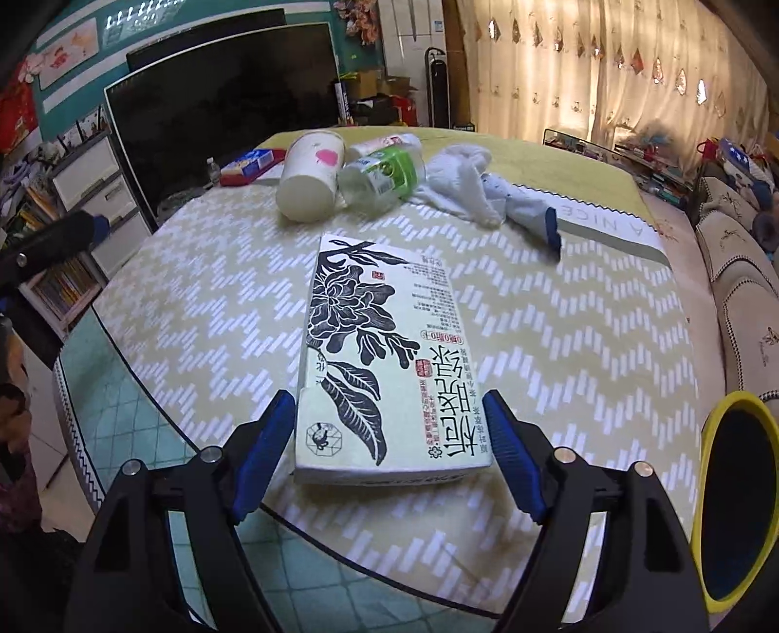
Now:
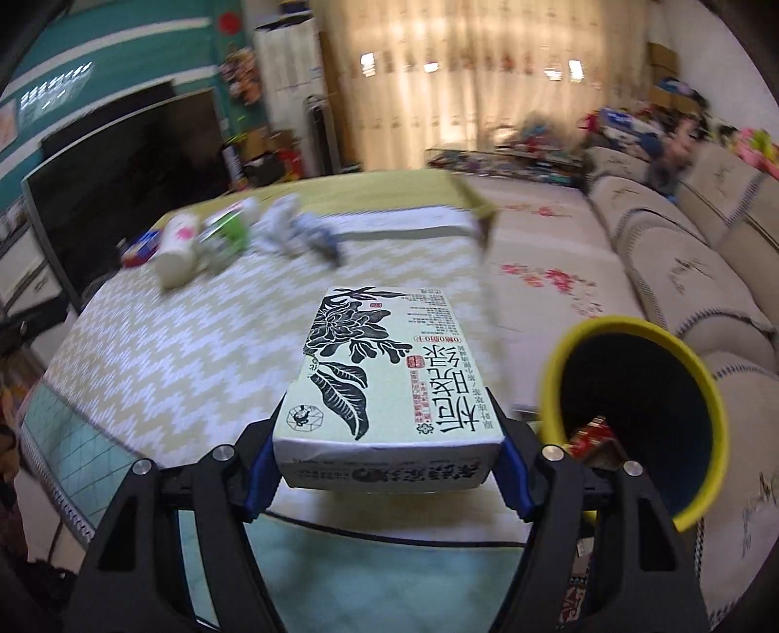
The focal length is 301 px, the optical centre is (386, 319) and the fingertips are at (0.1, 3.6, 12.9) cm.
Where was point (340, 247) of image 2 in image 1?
[560, 238]
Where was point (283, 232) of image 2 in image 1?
[477, 191]
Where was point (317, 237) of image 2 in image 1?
[531, 214]
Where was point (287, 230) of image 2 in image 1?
[481, 190]
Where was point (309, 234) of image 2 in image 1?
[514, 206]
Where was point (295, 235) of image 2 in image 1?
[487, 200]
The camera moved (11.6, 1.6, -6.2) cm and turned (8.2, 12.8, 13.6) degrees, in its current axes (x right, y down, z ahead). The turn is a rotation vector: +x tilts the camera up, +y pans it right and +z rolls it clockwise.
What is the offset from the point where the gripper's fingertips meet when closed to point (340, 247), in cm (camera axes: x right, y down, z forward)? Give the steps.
In image 1: (560, 238)
Lens distortion: too large to triangulate
Depth ≈ 31.7 cm
Right of the camera ≈ -5.0 cm
Down from the camera ≈ -7.8 cm
Offset = (right, down, depth) - fingertips = (-5.0, -7.8, 31.7) - (0.1, 3.6, 12.9) = (-5.1, -11.4, 18.8) cm
Between the fingers? no
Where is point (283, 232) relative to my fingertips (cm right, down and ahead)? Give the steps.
In image 1: (477, 191)
Lens distortion: too large to triangulate
Depth ≈ 31.5 cm
Right of the camera ≈ -11.7 cm
Down from the camera ≈ -9.9 cm
Offset = (right, down, depth) - fingertips = (-11.7, -9.9, 31.5) - (0.1, 3.6, 12.9) = (-11.8, -13.5, 18.6) cm
Between the fingers? no
